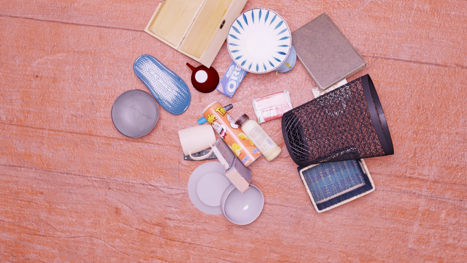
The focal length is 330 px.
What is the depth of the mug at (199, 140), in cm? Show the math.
Opposite edges: (181, 147), (216, 138)
True size ~ 10.8 cm
Apparent size = sqrt((216 - 181)**2 + (147 - 138)**2) = 36 px
Distance from the camera = focal length * true size / apparent size = 330 * 10.8 / 36 = 99.0 cm
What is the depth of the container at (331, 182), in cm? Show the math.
Opposite edges: (306, 191), (366, 167)
True size ~ 19.6 cm
Apparent size = sqrt((366 - 306)**2 + (191 - 167)**2) = 65 px
Distance from the camera = focal length * true size / apparent size = 330 * 19.6 / 65 = 99.5 cm
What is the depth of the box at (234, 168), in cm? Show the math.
Opposite edges: (213, 145), (250, 186)
True size ~ 15.7 cm
Apparent size = sqrt((250 - 213)**2 + (186 - 145)**2) = 55 px
Distance from the camera = focal length * true size / apparent size = 330 * 15.7 / 55 = 94.2 cm
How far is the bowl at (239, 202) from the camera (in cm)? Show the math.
Opposite edges: (220, 204), (263, 204)
True size ~ 13.3 cm
Apparent size = 263 - 220 = 43 px
Distance from the camera = focal length * true size / apparent size = 330 * 13.3 / 43 = 102.1 cm
